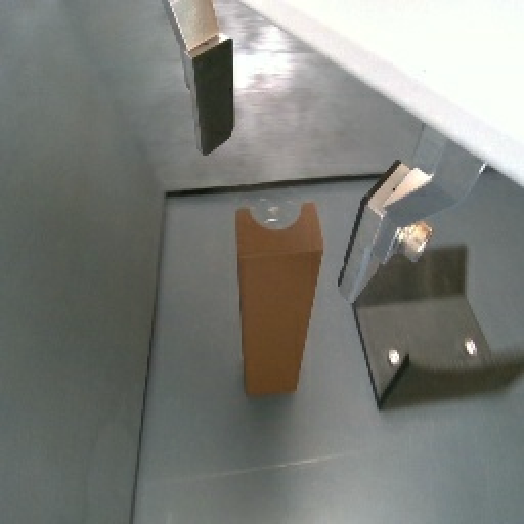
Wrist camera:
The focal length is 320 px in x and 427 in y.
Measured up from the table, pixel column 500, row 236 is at 0.0 cm.
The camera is 28.4 cm above the table.
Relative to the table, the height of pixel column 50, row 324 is 7.3 cm.
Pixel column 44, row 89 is 11.8 cm above the table.
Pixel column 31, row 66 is 12.9 cm above the table.
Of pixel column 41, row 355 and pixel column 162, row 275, pixel column 162, row 275 is lower.
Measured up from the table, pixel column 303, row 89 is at 6.9 cm.
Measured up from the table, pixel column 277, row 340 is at 7.6 cm.
